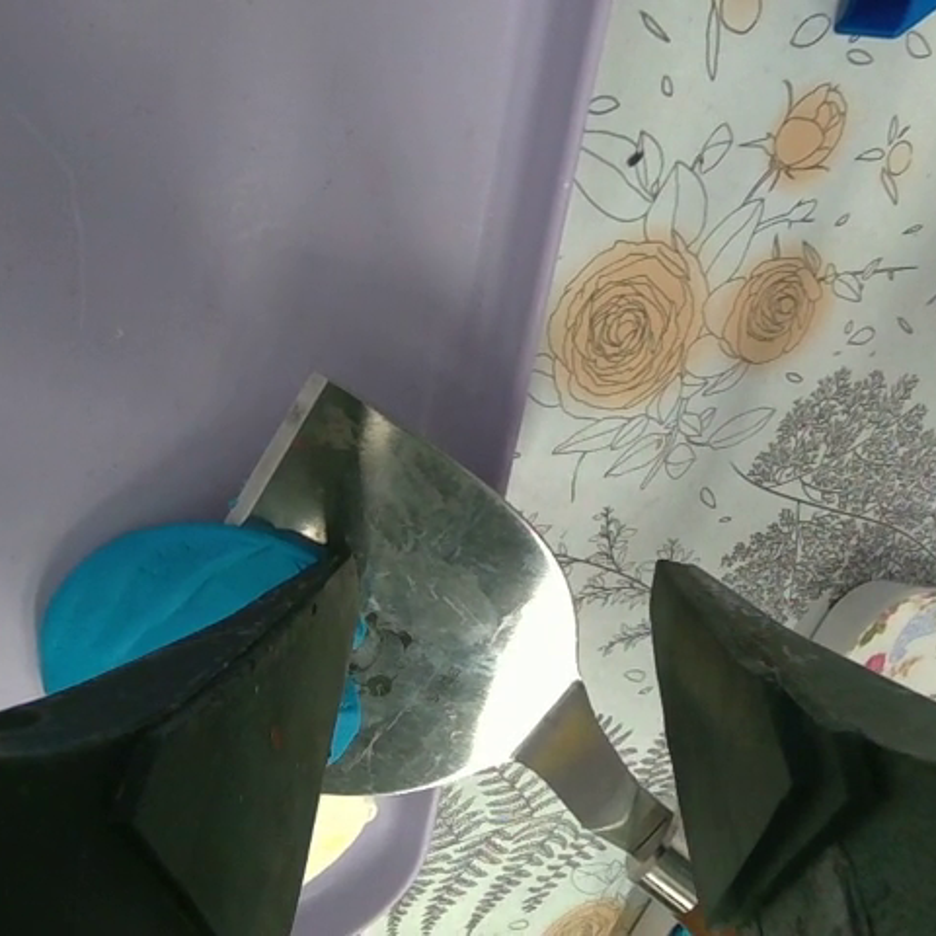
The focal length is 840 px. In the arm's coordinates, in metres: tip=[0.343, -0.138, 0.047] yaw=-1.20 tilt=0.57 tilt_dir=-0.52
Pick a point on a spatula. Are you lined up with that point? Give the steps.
Spatula: at (445, 585)
Spot straight below the gripper: (486, 574)
Gap right in the image ~ -0.006 m
Gap up in the image ~ -0.003 m
Image right, in the arm's axes = (cos(yaw), sin(yaw)) = (cos(-1.20), sin(-1.20)) = (0.362, -0.932)
Image up, in the arm's axes = (-sin(yaw), cos(yaw)) = (0.932, 0.362)
Move = gap right * image right + gap up * image up = -0.006 * (0.362, -0.932) + (-0.003) * (0.932, 0.362) = (-0.005, 0.005) m
Target = tip + move = (0.343, -0.138) + (-0.005, 0.005) = (0.338, -0.133) m
Distance to move = sqrt((-0.005)**2 + 0.005**2) = 0.007 m
Lined up (within 0.02 m)? 0.007 < 0.02, so yes
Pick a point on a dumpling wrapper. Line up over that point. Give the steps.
Dumpling wrapper: at (143, 605)
Spot straight below the gripper: (486, 574)
Gap right in the image ~ -0.057 m
Gap up in the image ~ 0.001 m
Image right, in the arm's axes = (cos(yaw), sin(yaw)) = (cos(-1.20), sin(-1.20)) = (0.362, -0.932)
Image up, in the arm's axes = (-sin(yaw), cos(yaw)) = (0.932, 0.362)
Move = gap right * image right + gap up * image up = -0.057 * (0.362, -0.932) + 0.001 * (0.932, 0.362) = (-0.020, 0.053) m
Target = tip + move = (0.343, -0.138) + (-0.020, 0.053) = (0.323, -0.085) m
Distance to move = sqrt((-0.020)**2 + 0.053**2) = 0.057 m
Already lined up (within 0.02 m)? 0.057 >= 0.02, so no
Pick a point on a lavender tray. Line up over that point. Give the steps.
Lavender tray: at (65, 234)
Spot straight below the gripper: (486, 574)
Gap right in the image ~ -0.054 m
Gap up in the image ~ 0.061 m
Image right, in the arm's axes = (cos(yaw), sin(yaw)) = (cos(-1.20), sin(-1.20)) = (0.362, -0.932)
Image up, in the arm's axes = (-sin(yaw), cos(yaw)) = (0.932, 0.362)
Move = gap right * image right + gap up * image up = -0.054 * (0.362, -0.932) + 0.061 * (0.932, 0.362) = (0.037, 0.072) m
Target = tip + move = (0.343, -0.138) + (0.037, 0.072) = (0.380, -0.066) m
Distance to move = sqrt(0.037**2 + 0.072**2) = 0.081 m
Already lined up (within 0.02 m)? 0.081 >= 0.02, so no
